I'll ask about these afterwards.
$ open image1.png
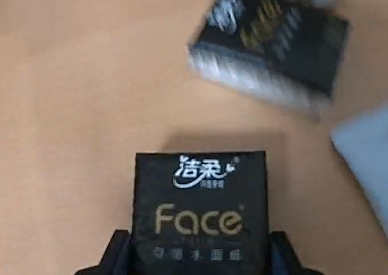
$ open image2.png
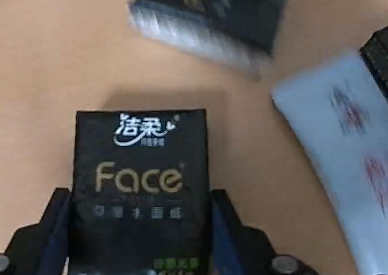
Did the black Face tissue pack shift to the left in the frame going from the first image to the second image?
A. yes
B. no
A
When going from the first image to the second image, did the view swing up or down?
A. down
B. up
A
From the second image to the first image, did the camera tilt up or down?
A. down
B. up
B
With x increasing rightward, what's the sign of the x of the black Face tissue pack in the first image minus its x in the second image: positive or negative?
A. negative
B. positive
B
